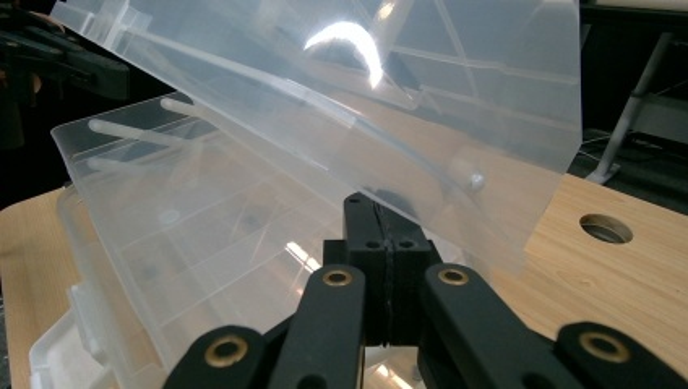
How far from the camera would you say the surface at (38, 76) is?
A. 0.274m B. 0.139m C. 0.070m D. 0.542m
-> A
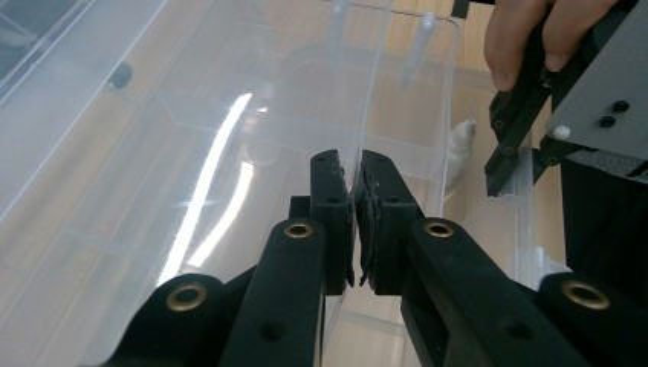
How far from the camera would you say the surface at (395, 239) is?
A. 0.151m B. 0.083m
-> B
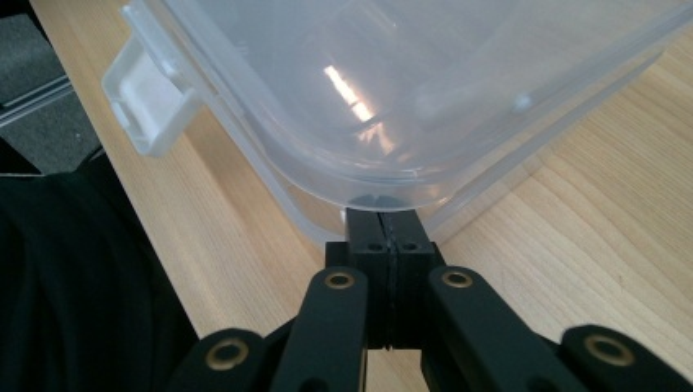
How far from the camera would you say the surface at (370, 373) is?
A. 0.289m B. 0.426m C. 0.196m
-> C
